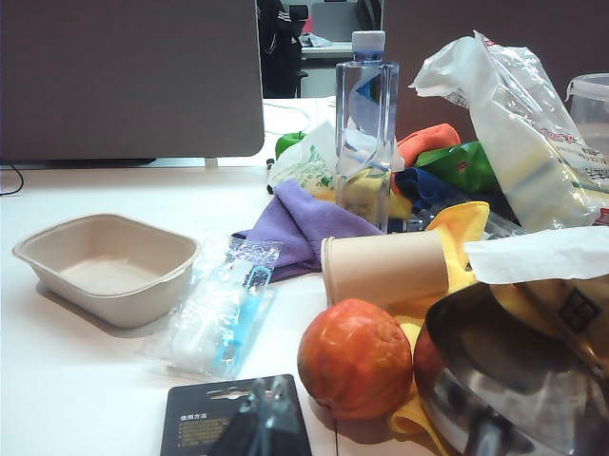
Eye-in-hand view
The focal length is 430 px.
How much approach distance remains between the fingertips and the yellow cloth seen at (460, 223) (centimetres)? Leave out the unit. 31.2
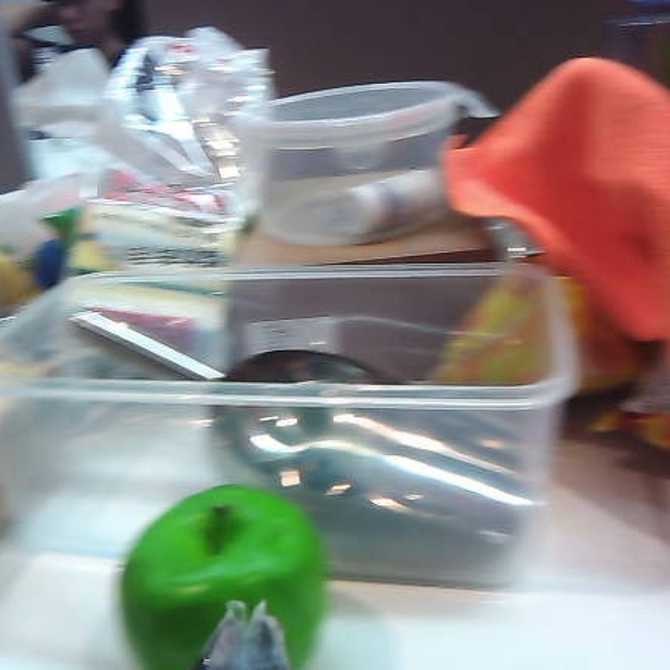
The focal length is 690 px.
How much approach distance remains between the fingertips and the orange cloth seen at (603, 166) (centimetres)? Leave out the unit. 27.6
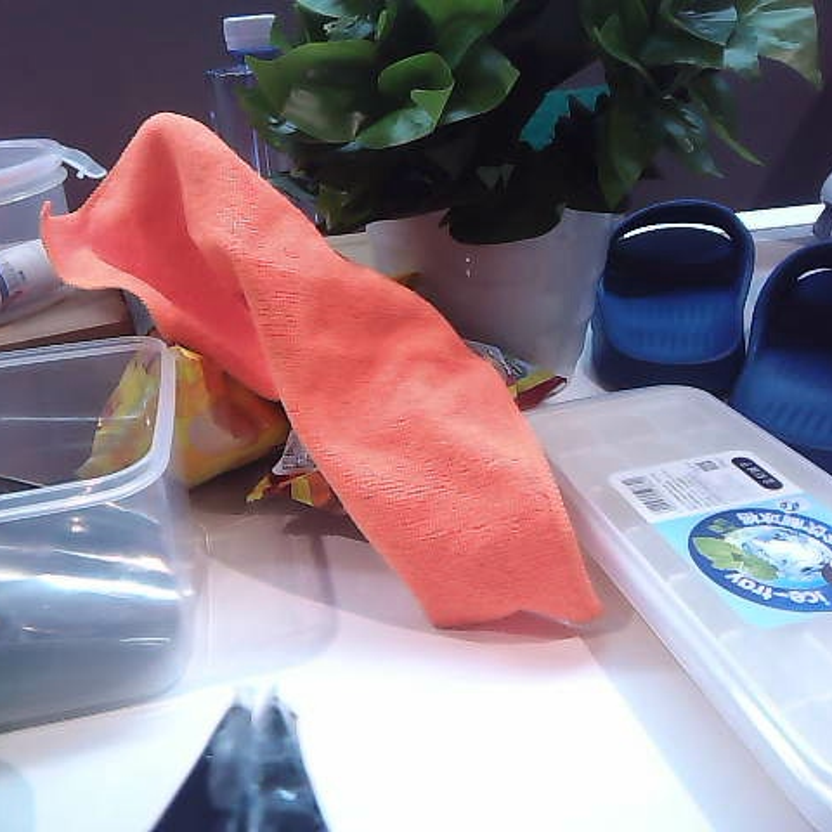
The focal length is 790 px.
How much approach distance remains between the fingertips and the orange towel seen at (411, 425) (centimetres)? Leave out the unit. 21.7
